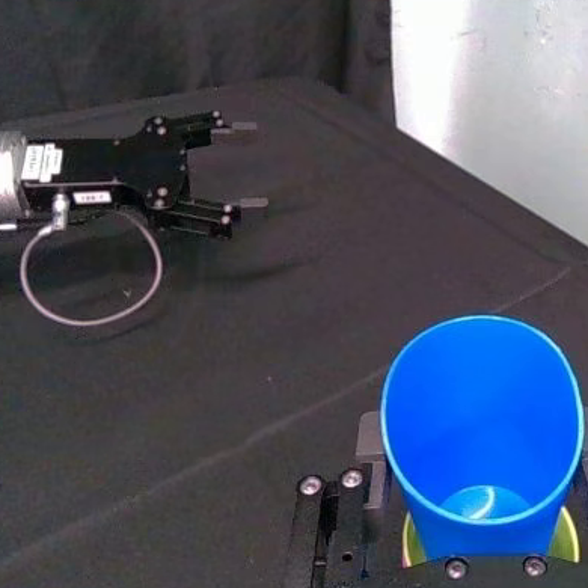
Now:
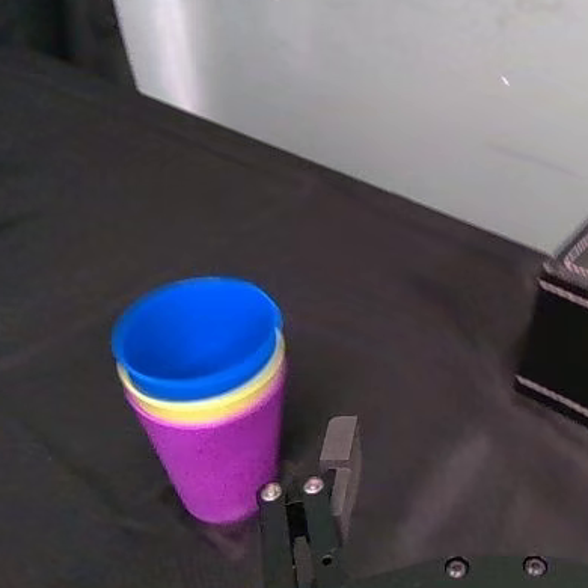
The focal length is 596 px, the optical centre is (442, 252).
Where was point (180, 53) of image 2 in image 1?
[438, 85]
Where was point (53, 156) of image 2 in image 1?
[329, 196]
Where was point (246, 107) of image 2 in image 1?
[492, 145]
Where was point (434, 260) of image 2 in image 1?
out of view
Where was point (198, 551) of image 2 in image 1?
out of view
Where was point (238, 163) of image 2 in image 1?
[497, 228]
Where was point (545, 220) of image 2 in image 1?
out of view
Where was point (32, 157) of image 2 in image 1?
[311, 196]
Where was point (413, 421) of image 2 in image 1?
out of view
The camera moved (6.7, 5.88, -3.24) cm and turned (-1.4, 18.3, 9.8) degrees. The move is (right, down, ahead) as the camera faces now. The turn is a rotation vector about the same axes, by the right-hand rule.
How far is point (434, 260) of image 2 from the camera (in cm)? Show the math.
Same point in image 1: out of view, so can't triangulate
Depth by eye ≈ 47.7 cm
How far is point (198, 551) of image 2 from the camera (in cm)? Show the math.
Same point in image 1: out of view, so can't triangulate
Depth by eye ≈ 26.9 cm
